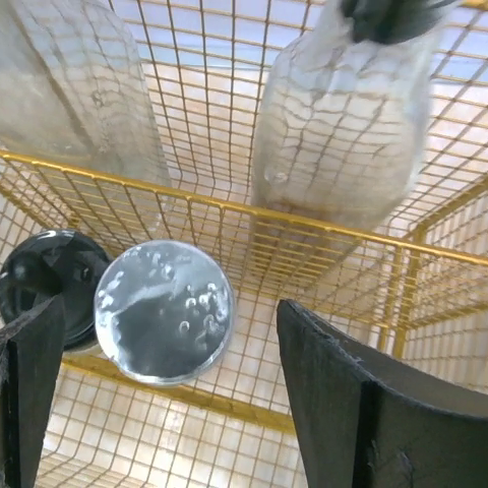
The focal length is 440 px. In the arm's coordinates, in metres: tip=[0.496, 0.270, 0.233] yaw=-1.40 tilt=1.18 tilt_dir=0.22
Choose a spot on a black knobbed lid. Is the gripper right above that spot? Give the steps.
Black knobbed lid: pixel (60, 251)
Where the gripper would land: (178, 317)
Error right in the image ≈ -0.063 m
Error up in the image ≈ 0.038 m
Image right, in the arm's axes = (cos(yaw), sin(yaw)) = (cos(-1.40), sin(-1.40)) = (0.170, -0.985)
Image up, in the arm's axes = (-sin(yaw), cos(yaw)) = (0.985, 0.170)
Move = error right · image right + error up · image up = -0.063 · (0.170, -0.985) + 0.038 · (0.985, 0.170) = (0.027, 0.069) m
Goal = tip + move = (0.496, 0.270) + (0.027, 0.069) = (0.523, 0.339) m
Distance to move = √(0.027² + 0.069²) = 0.074 m
Lined up (within 0.02 m)? 0.074 ≥ 0.02, so no
